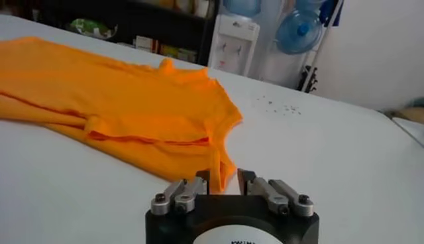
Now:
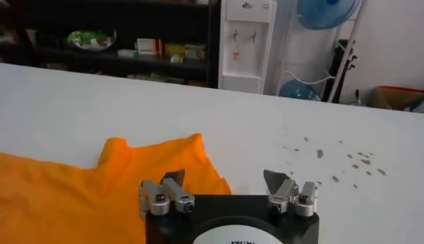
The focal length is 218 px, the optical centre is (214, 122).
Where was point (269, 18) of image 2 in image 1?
[253, 38]
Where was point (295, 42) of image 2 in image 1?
[271, 62]
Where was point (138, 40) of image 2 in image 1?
[137, 37]
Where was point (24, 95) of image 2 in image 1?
[84, 49]
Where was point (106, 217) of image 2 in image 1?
[159, 102]
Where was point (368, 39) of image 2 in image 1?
[328, 69]
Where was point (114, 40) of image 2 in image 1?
[115, 33]
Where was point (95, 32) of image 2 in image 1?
[97, 23]
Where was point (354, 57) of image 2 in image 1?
[315, 81]
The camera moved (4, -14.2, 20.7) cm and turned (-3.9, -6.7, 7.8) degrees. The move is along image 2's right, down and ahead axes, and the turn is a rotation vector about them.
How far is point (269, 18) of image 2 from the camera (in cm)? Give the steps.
In image 1: (253, 38)
Lens distortion: small
Without the rotation = (253, 38) rotated by (3.9, 6.7, -7.8) degrees = (268, 11)
Shift in y = 11 − 18 = -7 px, too small to triangulate
Depth by eye ≈ 115.5 cm
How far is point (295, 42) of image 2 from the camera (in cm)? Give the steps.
In image 1: (271, 62)
Lens distortion: small
Without the rotation = (271, 62) rotated by (3.9, 6.7, -7.8) degrees = (290, 34)
Shift in y = 34 − 42 = -8 px, too small to triangulate
Depth by eye ≈ 153.0 cm
